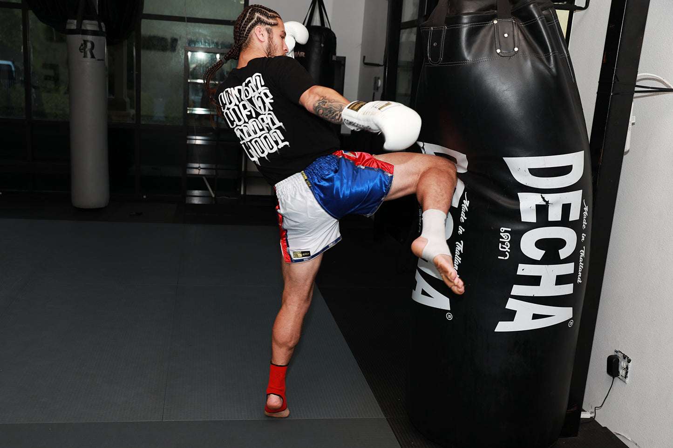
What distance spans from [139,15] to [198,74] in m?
0.86

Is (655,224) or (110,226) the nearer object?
(655,224)

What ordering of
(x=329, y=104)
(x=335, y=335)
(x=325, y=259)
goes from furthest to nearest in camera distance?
(x=325, y=259) > (x=335, y=335) > (x=329, y=104)

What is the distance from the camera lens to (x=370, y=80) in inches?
229

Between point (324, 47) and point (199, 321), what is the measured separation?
3374 millimetres

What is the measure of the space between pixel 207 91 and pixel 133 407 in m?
1.25

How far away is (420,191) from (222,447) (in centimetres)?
111

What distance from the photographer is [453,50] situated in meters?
1.65

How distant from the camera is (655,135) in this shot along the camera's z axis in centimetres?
194

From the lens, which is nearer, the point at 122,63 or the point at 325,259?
the point at 325,259

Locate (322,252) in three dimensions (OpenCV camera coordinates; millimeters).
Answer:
(-53, 104, 1979)

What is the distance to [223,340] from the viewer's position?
273 centimetres

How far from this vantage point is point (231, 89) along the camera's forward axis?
1782 mm

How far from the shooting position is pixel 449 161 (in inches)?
68.2

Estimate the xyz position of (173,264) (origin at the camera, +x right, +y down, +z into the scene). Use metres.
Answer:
(-1.17, 0.29, 3.90)

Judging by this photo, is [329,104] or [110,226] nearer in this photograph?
[329,104]

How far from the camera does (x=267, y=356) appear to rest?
2.59 m

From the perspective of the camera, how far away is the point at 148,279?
140 inches

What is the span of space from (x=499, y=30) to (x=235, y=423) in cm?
163

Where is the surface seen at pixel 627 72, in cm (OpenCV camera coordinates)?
(95, -50, 177)

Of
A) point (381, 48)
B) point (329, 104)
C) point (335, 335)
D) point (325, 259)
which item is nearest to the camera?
point (329, 104)

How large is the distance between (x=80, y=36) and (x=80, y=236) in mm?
1974

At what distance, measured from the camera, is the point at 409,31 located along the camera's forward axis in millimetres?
5059
